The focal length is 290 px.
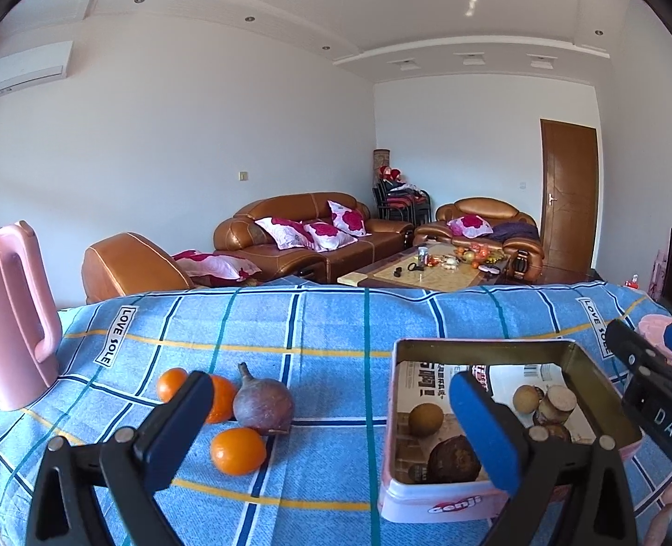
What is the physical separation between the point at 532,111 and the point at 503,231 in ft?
6.437

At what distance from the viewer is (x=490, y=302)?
0.292 metres

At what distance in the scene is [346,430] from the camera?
19.9 centimetres

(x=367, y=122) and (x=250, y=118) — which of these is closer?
(x=250, y=118)

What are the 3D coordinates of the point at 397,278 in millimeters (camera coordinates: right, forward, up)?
(324, 1493, -28)

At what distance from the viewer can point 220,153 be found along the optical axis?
226.5 cm

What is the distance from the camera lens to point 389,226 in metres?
3.297

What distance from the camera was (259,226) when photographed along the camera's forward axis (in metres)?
2.290

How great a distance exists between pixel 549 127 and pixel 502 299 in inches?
164.37

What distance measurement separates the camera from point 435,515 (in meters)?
0.110

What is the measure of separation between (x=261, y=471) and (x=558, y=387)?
0.246m

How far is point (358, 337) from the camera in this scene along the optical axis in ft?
0.917

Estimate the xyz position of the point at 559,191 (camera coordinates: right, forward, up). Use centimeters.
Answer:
(302.3, 287.7, 117.3)

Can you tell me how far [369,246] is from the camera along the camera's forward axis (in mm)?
2587

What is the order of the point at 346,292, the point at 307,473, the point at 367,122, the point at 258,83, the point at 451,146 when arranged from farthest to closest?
the point at 367,122, the point at 451,146, the point at 258,83, the point at 346,292, the point at 307,473

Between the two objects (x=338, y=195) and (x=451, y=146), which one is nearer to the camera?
(x=338, y=195)

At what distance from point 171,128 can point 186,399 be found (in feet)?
8.257

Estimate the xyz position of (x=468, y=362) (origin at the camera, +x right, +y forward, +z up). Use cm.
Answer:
(12.8, 24.2, -8.4)

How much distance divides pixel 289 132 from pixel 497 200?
2.695 meters

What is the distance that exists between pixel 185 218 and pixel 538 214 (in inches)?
163.26

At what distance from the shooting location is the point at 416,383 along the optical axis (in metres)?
0.238

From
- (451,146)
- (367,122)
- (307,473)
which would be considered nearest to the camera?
(307,473)
